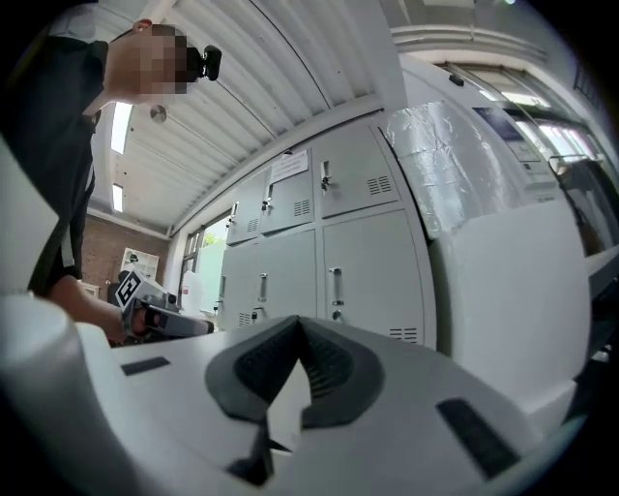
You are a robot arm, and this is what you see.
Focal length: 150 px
Compared with the locker door at [363, 282], is the spot at [247, 252] closer to the camera? Return a boolean. false
What's the as-the-crow-flies distance from the spot at [360, 324] to the locker door at [363, 282], in cm? No need to be exact. Number only. 12
What's the distance to the spot at [360, 324] from the camera position, in cm? No need to be exact. Number only. 36
What is the distance between the camera and the spot at [208, 245], in cm? No need to be exact. Number only. 252
Distance of the spot at [242, 126] from the lens, in cm? No need to be exact. Number only. 134
